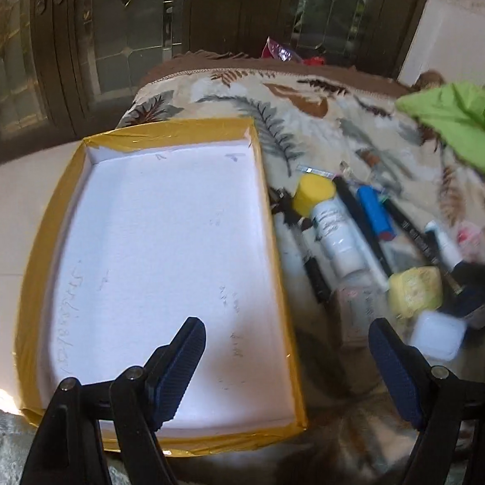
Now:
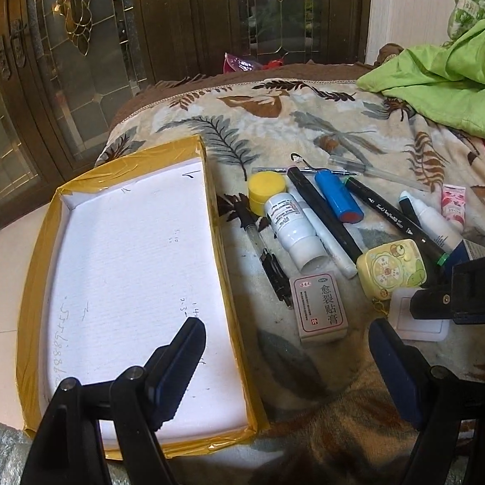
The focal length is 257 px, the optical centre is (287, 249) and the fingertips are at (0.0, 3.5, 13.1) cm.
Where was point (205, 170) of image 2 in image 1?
[258, 158]
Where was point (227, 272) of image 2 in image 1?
[279, 268]
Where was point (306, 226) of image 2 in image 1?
[350, 237]
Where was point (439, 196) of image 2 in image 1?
[457, 231]
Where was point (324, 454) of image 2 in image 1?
[350, 448]
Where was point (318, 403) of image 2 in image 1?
[344, 402]
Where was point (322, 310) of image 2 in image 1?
[364, 320]
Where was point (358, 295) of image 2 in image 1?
[386, 309]
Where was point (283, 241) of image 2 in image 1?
[327, 248]
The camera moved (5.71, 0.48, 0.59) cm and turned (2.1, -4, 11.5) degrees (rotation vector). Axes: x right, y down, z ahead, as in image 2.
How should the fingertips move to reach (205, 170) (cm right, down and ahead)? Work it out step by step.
Match in image 1: (258, 158)
Lens distortion: too large to triangulate
Depth by eye ≈ 24.6 cm
Right of the camera ≈ -8.4 cm
Down from the camera ≈ -8.1 cm
Offset = (right, down, depth) - fingertips = (-8.4, -8.1, 24.6) - (0.0, 3.5, 13.1) = (-8.4, -11.6, 11.5) cm
Is that point where the fingertips would close? no
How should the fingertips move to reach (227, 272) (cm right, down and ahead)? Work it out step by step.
Match in image 1: (279, 268)
Lens distortion: small
Corrected for the turn = (279, 268) rotated by (-2.1, 4, -11.5) degrees = (302, 277)
Disparity in x = 302 - 227 = 75 px
Pixels from centre = 302 - 287 = 15 px
Depth = (focal length · move right - pixels from centre · move ahead) / disparity = (257 · 5.71 - 15 · 0.59) / 75 = (1467.47 - 8.85) / 75 = 1458.62 / 75 = 19.4 cm
Right of the camera = (x - centre x) · depth / focal length = (227 - 287) · 19.4 / 257 = -4.5 cm
Down from the camera = (y - centre y) · depth / focal length = (272 - 249) · 19.4 / 257 = 1.7 cm
Offset = (right, down, depth) - fingertips = (-4.5, 1.7, 19.4) - (0.0, 3.5, 13.1) = (-4.5, -1.8, 6.3) cm
Is that point where the fingertips would close? no
